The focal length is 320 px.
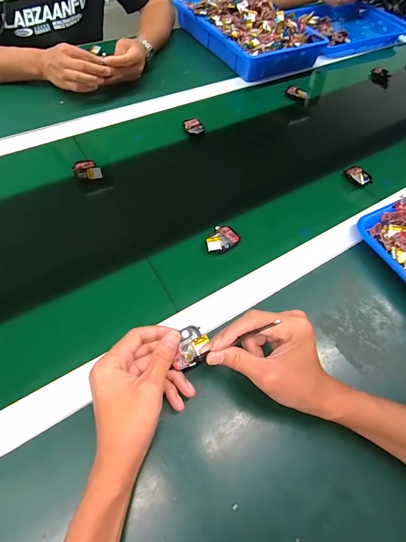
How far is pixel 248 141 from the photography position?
125.0 centimetres

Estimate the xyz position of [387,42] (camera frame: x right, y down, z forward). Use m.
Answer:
(0.543, -0.671, 0.884)

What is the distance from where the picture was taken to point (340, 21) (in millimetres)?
953

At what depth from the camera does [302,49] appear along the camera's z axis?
0.717 m

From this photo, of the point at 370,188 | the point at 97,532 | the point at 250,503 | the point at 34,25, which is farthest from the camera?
the point at 34,25

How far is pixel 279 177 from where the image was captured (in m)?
1.317

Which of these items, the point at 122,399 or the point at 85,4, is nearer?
the point at 122,399

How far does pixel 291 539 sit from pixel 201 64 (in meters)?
0.867

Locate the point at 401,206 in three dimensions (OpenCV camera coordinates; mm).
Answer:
(311, -103, 496)

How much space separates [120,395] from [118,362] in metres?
0.030

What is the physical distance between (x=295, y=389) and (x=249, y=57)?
67.1 centimetres

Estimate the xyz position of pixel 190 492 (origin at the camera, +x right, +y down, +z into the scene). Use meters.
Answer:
(-0.012, 0.212, 0.333)

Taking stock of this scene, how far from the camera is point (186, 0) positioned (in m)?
0.790

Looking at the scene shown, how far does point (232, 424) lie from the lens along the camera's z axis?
1.198ft

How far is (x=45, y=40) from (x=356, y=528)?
1.065 metres

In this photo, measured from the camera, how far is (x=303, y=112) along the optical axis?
4.179 ft

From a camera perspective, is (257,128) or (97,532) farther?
(257,128)

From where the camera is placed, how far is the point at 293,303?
44.7 cm

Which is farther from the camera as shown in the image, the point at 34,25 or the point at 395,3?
the point at 395,3

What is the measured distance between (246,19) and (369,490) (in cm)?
93.1

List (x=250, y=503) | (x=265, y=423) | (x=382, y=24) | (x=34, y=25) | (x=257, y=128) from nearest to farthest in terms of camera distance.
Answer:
(x=250, y=503) < (x=265, y=423) < (x=34, y=25) < (x=382, y=24) < (x=257, y=128)

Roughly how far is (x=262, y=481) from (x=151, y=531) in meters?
0.113

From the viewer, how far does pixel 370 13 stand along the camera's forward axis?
946 millimetres
